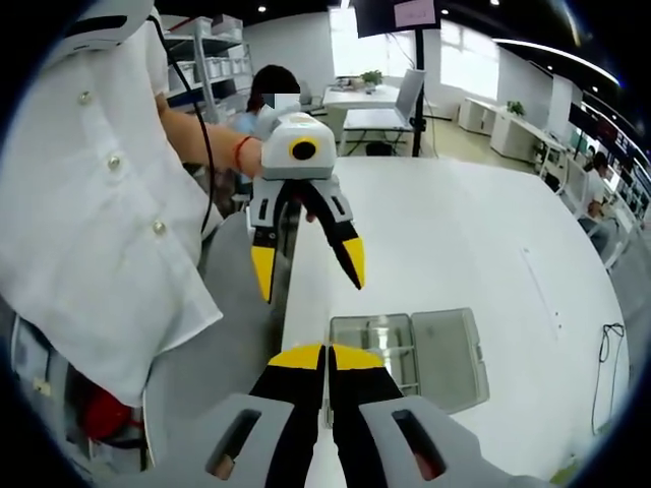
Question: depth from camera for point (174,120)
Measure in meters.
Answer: 0.243 meters.

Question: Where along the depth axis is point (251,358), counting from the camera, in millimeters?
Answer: 285 millimeters.

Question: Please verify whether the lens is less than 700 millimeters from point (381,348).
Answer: Yes.

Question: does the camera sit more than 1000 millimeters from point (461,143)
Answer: Yes.

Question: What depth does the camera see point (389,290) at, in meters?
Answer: 0.369 meters.

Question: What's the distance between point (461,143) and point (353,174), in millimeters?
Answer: 3284 millimeters.

